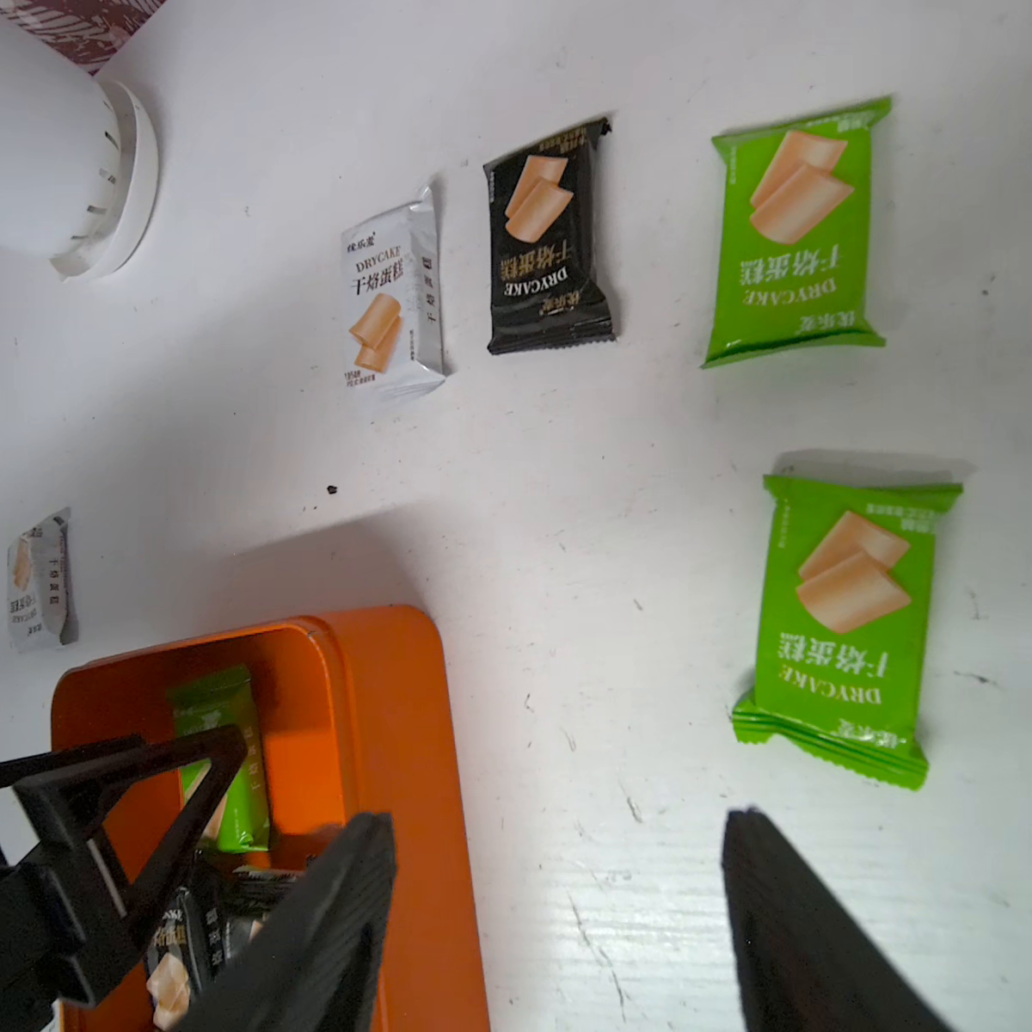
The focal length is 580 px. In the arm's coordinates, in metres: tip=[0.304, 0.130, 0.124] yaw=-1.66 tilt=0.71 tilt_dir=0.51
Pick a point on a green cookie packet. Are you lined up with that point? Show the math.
Green cookie packet: pixel (800, 166)
Where the gripper would land if it went straight down: (703, 706)
Error right in the image ≈ 0.038 m
Error up in the image ≈ 0.161 m
Image right, in the arm's axes = (cos(yaw), sin(yaw)) = (cos(-1.66), sin(-1.66)) = (-0.089, -0.996)
Image up, in the arm's axes = (-sin(yaw), cos(yaw)) = (0.996, -0.089)
Move = error right * image right + error up * image up = 0.038 * (-0.089, -0.996) + 0.161 * (0.996, -0.089) = (0.157, -0.052) m
Goal = tip + move = (0.304, 0.130) + (0.157, -0.052) = (0.461, 0.078) m
Distance to move = sqrt(0.157^2 + (-0.052)^2) = 0.165 m
Lined up (within 0.02 m)? 0.165 >= 0.02, so no
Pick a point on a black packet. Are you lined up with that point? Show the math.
Black packet: pixel (547, 295)
Where the gripper would land if it went straight down: (703, 706)
Error right in the image ≈ -0.052 m
Error up in the image ≈ 0.140 m
Image right, in the arm's axes = (cos(yaw), sin(yaw)) = (cos(-1.66), sin(-1.66)) = (-0.089, -0.996)
Image up, in the arm's axes = (-sin(yaw), cos(yaw)) = (0.996, -0.089)
Move = error right * image right + error up * image up = -0.052 * (-0.089, -0.996) + 0.140 * (0.996, -0.089) = (0.144, 0.039) m
Goal = tip + move = (0.304, 0.130) + (0.144, 0.039) = (0.448, 0.169) m
Distance to move = sqrt(0.144^2 + 0.039^2) = 0.149 m
Lined up (within 0.02 m)? 0.149 >= 0.02, so no
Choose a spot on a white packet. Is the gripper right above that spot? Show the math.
White packet: pixel (392, 288)
Where the gripper would land if it went straight down: (703, 706)
Error right in the image ≈ -0.127 m
Error up in the image ≈ 0.157 m
Image right, in the arm's axes = (cos(yaw), sin(yaw)) = (cos(-1.66), sin(-1.66)) = (-0.089, -0.996)
Image up, in the arm's axes = (-sin(yaw), cos(yaw)) = (0.996, -0.089)
Move = error right * image right + error up * image up = -0.127 * (-0.089, -0.996) + 0.157 * (0.996, -0.089) = (0.168, 0.113) m
Goal = tip + move = (0.304, 0.130) + (0.168, 0.113) = (0.472, 0.243) m
Distance to move = sqrt(0.168^2 + 0.113^2) = 0.202 m
Lined up (within 0.02 m)? 0.202 >= 0.02, so no
